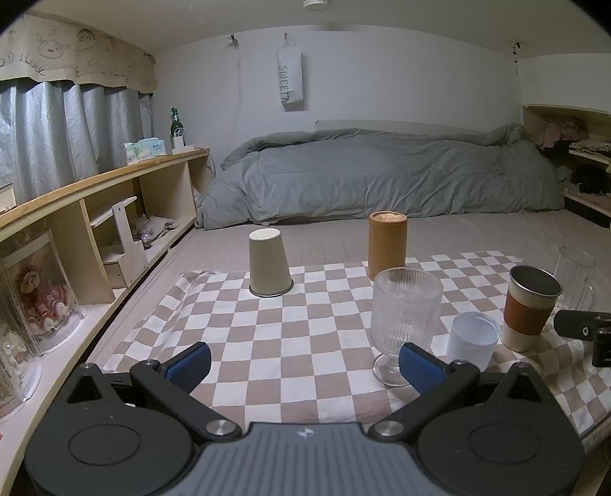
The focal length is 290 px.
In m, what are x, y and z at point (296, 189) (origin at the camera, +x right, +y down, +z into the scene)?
(-0.031, -0.346, 1.077)

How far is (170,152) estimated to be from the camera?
1.293m

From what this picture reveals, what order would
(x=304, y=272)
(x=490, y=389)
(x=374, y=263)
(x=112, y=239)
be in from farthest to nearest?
(x=112, y=239), (x=304, y=272), (x=374, y=263), (x=490, y=389)

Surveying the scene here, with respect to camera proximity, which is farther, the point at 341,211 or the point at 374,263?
the point at 341,211

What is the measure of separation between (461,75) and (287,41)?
1012 millimetres

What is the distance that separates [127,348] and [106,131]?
105.2 centimetres

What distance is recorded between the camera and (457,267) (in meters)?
0.538

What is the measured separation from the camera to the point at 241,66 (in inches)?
45.01

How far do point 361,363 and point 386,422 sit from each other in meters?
0.298

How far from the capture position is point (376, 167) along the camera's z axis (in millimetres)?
1133

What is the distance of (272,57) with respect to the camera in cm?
112.8

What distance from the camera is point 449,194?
1.118m

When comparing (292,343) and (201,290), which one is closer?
(292,343)

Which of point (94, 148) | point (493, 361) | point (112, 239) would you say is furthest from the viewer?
point (94, 148)

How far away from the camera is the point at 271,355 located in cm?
37.4

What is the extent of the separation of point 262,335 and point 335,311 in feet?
0.400

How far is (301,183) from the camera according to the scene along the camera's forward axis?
1.083 m

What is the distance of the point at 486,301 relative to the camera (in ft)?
1.395

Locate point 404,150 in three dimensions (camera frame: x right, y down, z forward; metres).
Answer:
(0.483, -0.620, 1.220)

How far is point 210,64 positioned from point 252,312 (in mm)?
1408

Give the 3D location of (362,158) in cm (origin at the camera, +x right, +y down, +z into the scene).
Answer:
(25.7, -52.8, 116.0)

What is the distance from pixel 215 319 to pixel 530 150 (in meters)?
1.848

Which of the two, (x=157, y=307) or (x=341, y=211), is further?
(x=341, y=211)
